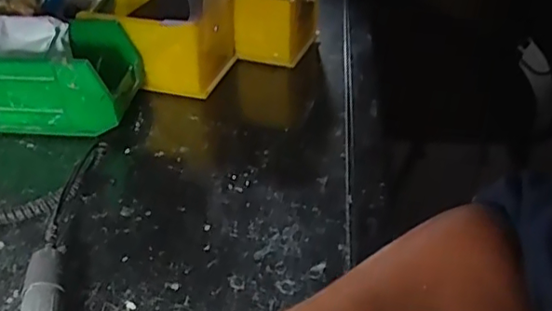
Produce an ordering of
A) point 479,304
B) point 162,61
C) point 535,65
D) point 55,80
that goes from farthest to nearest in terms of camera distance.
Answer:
1. point 535,65
2. point 162,61
3. point 55,80
4. point 479,304

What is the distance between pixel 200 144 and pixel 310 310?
311 millimetres

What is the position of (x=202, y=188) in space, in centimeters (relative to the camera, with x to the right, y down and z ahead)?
(-6.6, 3.0, 52.8)

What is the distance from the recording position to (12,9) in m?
0.65

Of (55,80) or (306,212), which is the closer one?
(306,212)

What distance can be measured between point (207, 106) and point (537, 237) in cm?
38.5

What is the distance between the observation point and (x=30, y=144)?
1.925ft

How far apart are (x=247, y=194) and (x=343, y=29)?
38.0 cm

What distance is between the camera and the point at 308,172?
548 mm

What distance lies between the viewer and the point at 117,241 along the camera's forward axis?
1.561ft

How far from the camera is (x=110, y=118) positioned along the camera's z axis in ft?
1.88

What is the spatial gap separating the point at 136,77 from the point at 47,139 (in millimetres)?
114

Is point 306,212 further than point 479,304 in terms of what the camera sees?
Yes

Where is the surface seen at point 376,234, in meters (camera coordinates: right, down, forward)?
(0.081, 0.063, 0.480)

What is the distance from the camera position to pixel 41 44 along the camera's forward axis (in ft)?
1.97

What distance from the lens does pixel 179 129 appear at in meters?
0.62

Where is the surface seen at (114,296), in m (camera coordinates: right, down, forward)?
(-0.119, 0.104, 0.431)

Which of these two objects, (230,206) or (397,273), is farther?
(230,206)

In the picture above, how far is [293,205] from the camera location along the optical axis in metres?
0.50

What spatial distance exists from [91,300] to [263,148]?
0.22m

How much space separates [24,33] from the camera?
60.7 cm

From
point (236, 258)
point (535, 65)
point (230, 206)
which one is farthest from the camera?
point (535, 65)

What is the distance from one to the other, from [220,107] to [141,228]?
20.1 cm
